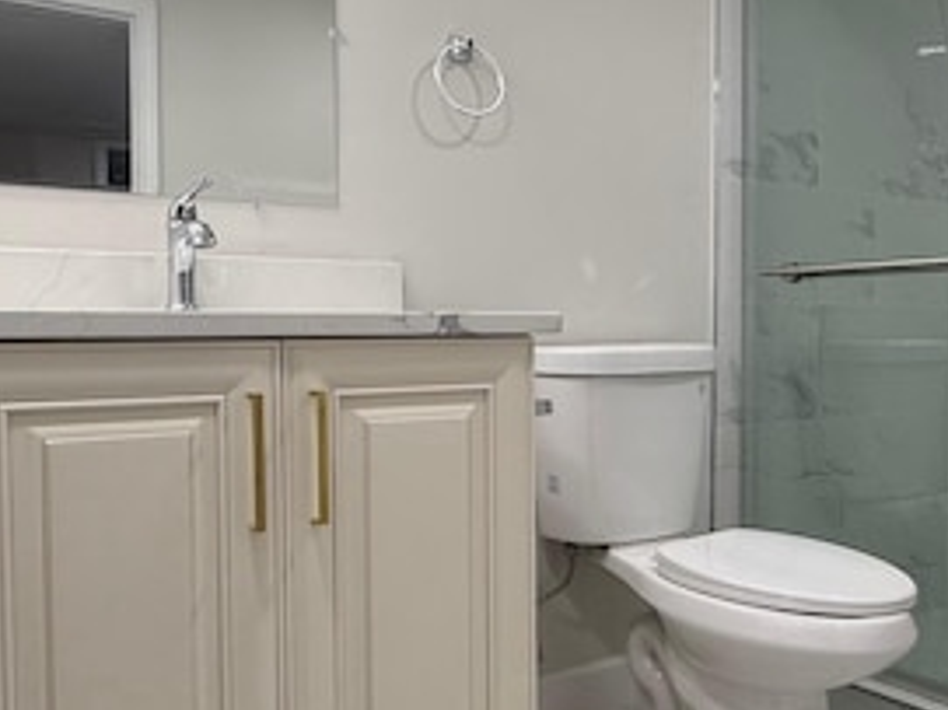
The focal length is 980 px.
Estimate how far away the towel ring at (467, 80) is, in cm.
187.6
